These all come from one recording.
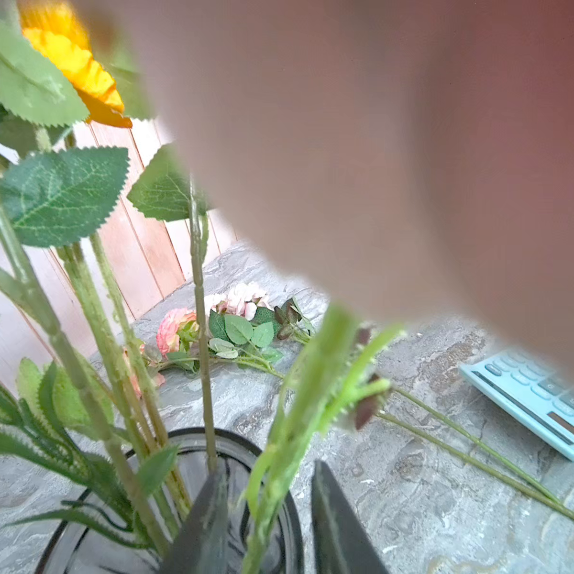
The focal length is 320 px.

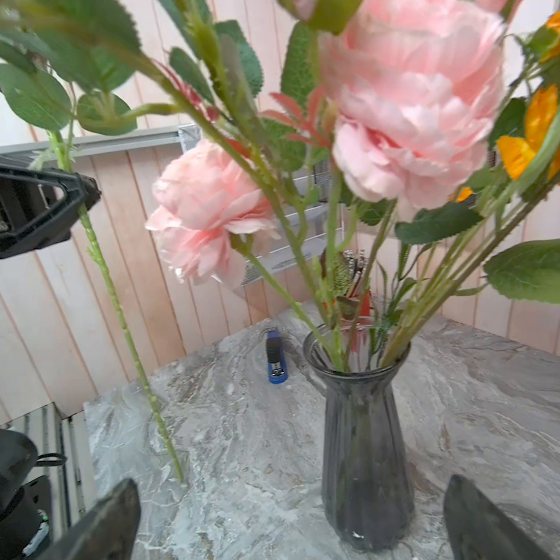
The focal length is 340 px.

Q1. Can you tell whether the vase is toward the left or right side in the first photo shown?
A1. left

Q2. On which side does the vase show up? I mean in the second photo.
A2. right

